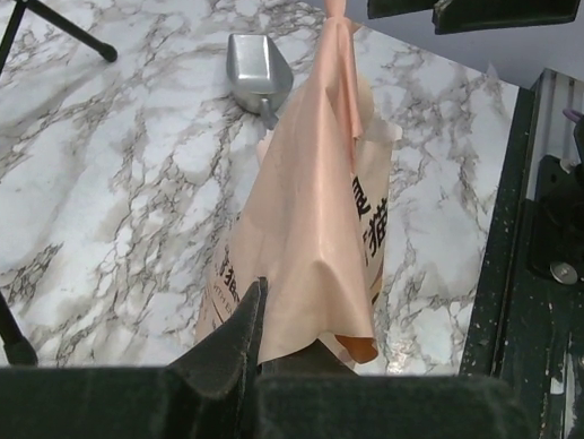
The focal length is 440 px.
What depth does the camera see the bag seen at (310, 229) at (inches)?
3.7 in.
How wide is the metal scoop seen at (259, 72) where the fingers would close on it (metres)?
0.078 m.
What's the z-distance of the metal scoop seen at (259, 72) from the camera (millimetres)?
536 mm.
